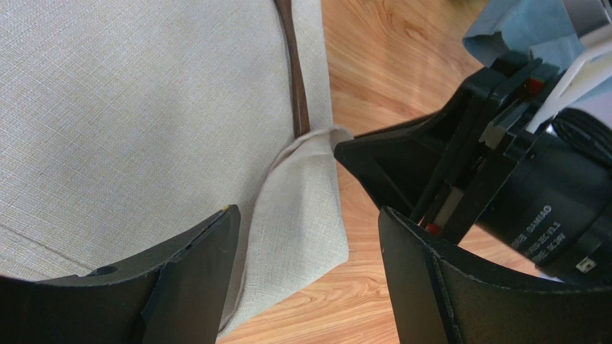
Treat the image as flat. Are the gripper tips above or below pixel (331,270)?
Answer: The gripper tips appear above pixel (331,270) in the image.
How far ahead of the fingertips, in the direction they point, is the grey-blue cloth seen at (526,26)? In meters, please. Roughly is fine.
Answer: Estimated 0.22 meters.
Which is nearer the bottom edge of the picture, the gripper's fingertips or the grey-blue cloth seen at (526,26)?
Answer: The gripper's fingertips are closer to the bottom edge than the grey-blue cloth seen at (526,26).
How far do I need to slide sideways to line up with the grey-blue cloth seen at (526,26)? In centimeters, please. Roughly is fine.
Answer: Probably 21 centimeters right.
